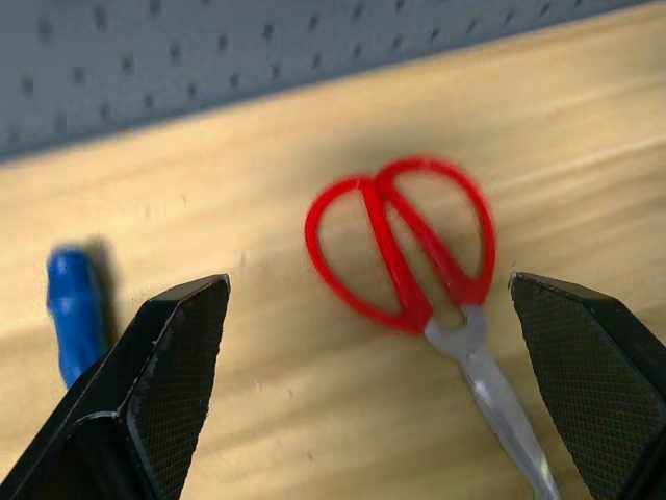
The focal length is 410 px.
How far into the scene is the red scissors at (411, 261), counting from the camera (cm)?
19.9 cm
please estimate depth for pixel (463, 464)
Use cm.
15.8 cm
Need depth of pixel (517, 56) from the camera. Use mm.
257 mm
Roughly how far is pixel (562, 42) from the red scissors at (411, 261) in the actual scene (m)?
0.191 m
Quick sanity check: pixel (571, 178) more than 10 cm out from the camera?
yes
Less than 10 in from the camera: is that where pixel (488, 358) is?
yes
